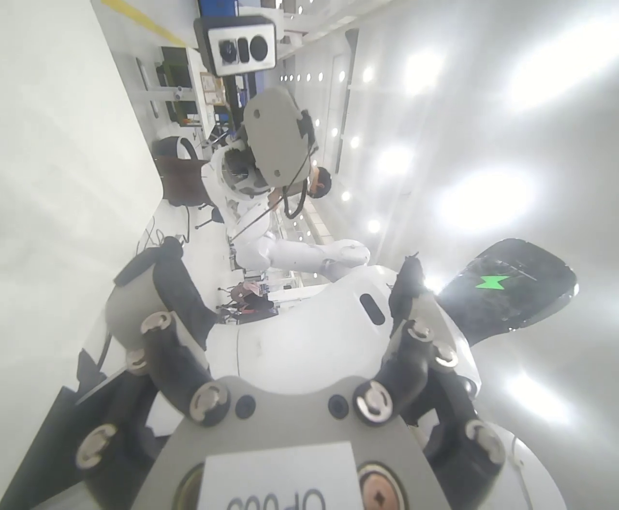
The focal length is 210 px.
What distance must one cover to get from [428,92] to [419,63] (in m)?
0.573

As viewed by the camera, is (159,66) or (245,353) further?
(159,66)

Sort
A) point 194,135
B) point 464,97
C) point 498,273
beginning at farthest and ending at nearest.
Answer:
point 464,97 → point 194,135 → point 498,273

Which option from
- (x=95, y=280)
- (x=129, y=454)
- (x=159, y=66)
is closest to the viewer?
(x=129, y=454)

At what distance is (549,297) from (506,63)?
4536 mm

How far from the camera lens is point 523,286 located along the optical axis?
0.418 m

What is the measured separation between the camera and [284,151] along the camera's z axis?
143mm

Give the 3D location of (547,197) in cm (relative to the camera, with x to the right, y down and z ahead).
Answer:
(341.3, -75.9, 294.7)

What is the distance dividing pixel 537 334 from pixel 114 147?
483.8 cm

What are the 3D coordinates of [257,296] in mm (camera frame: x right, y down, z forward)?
(-764, 809, 4029)

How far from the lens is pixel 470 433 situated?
2.58 inches

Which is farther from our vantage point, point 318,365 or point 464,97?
point 464,97

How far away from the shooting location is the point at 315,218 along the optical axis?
22.391 feet

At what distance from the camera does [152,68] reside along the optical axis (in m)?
2.235

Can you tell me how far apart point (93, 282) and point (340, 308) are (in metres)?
0.441

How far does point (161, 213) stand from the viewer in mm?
2142

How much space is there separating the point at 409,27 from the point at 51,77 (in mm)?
5892

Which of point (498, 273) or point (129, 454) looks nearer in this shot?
point (129, 454)

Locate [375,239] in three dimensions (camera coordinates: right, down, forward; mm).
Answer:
(2083, -358, 5724)

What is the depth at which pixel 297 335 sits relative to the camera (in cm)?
41.6

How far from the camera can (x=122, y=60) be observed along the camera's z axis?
68.29 inches

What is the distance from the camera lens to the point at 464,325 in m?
0.469

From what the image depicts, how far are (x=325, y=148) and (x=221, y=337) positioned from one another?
22.640ft
